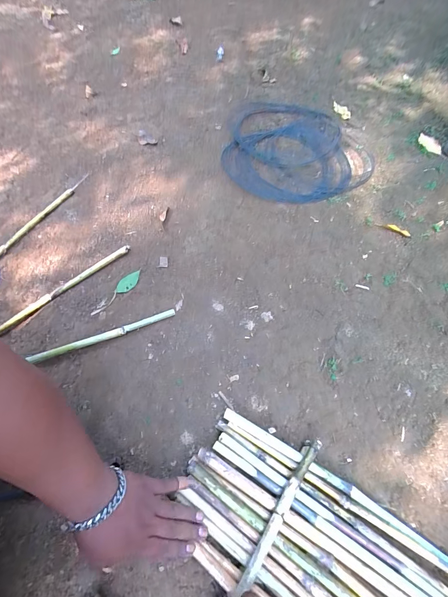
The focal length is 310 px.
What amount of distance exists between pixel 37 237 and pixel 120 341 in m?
0.37

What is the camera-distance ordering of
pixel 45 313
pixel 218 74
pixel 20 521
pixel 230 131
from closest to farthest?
pixel 20 521
pixel 45 313
pixel 230 131
pixel 218 74

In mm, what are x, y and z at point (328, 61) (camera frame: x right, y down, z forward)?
(405, -918, 1181)

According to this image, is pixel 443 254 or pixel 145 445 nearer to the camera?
pixel 145 445

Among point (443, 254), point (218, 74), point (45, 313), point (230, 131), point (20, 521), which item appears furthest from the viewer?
point (218, 74)

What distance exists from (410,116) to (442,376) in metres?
0.95

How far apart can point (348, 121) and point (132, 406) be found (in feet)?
3.59

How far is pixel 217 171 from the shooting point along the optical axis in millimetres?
879

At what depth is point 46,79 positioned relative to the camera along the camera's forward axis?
1153 millimetres

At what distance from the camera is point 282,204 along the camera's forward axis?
2.665ft

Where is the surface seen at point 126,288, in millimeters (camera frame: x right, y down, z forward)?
(-216, -22, 678)

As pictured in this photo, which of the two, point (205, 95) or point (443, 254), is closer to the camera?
point (443, 254)

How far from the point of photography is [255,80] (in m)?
1.10

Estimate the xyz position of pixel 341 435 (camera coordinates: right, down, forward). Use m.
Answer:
(0.210, 0.245, 0.547)

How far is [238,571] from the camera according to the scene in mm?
427

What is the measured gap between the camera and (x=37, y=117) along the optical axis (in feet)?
3.41

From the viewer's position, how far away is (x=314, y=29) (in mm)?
1332

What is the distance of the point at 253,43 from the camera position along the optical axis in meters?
1.25

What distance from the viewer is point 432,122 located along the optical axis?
1.04 metres

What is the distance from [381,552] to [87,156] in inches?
43.99

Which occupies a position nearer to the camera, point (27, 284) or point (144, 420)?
point (144, 420)

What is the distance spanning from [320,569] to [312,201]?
2.510 feet

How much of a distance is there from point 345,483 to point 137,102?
121.3 centimetres
